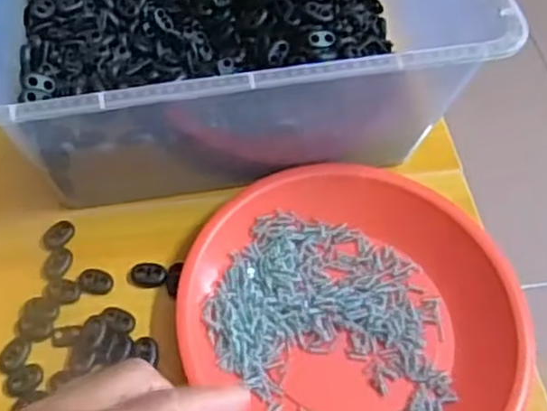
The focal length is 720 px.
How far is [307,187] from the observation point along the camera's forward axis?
1.579 feet

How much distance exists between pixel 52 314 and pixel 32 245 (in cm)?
5.1

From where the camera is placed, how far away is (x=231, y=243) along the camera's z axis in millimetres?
460

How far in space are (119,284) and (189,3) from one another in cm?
21.9

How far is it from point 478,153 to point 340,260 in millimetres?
793

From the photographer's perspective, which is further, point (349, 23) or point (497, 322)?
point (349, 23)

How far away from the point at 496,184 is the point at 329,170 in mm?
770

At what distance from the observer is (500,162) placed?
46.61 inches

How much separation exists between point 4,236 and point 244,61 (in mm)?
204

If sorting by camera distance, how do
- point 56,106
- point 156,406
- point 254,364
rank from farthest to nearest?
point 254,364, point 56,106, point 156,406

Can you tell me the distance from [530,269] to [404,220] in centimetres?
74.7

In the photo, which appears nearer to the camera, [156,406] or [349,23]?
[156,406]

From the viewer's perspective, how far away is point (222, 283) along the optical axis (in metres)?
0.447

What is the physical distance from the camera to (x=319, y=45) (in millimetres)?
485

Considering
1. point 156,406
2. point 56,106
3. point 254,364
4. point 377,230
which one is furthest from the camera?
point 377,230

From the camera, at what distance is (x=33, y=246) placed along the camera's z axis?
0.464 m

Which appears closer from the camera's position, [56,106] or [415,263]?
[56,106]

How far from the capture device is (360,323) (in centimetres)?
45.0

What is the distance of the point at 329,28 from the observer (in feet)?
1.628

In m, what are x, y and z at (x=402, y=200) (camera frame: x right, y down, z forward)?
(0.080, -0.005, 0.475)

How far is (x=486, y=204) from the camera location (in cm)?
119.8

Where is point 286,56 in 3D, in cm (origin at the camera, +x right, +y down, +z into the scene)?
(0.9, -10.2, 49.4)

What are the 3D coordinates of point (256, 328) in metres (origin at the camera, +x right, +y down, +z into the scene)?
(-0.011, 0.071, 0.438)
